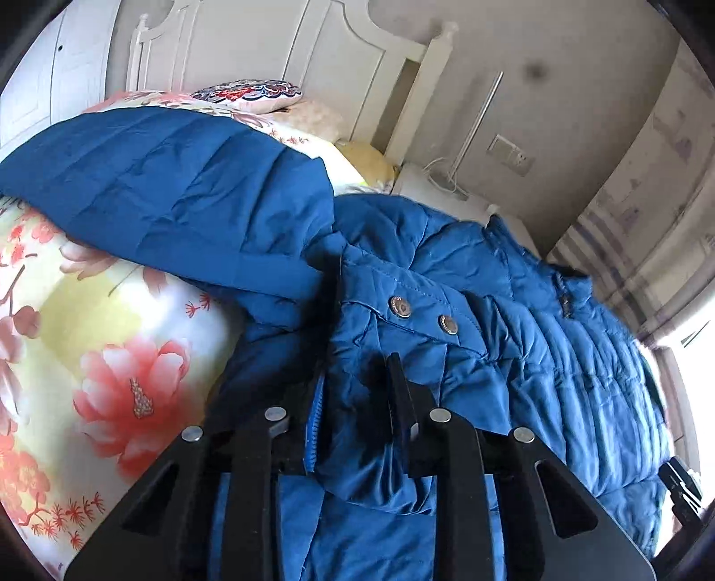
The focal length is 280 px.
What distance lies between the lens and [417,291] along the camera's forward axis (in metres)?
0.14

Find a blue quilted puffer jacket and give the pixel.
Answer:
(513, 357)

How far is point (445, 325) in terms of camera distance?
0.14 meters

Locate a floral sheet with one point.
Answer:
[111,335]

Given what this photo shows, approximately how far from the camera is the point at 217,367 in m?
0.12

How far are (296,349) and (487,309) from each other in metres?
0.12

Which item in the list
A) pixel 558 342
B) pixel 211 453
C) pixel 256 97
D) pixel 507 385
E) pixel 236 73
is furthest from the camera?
pixel 236 73

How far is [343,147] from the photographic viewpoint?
737mm

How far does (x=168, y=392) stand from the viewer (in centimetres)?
10.5

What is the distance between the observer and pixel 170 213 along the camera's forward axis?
11.0 cm

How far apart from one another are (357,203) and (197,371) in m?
0.17

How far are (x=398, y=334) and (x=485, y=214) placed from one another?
0.78 metres

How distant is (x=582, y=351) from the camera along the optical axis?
0.581ft

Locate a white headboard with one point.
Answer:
[267,53]

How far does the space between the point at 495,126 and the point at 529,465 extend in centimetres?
98.2

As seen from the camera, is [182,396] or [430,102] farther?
[430,102]

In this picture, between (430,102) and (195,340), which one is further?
(430,102)

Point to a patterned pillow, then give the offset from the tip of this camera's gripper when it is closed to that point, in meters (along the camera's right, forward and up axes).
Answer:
(248, 91), offset (-0.275, 0.378, 0.549)

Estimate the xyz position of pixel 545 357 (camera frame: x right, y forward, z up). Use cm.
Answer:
(12.8, 15.5, -4.2)

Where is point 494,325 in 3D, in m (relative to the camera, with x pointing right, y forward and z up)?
(0.084, 0.155, -0.018)

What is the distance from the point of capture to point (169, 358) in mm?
115
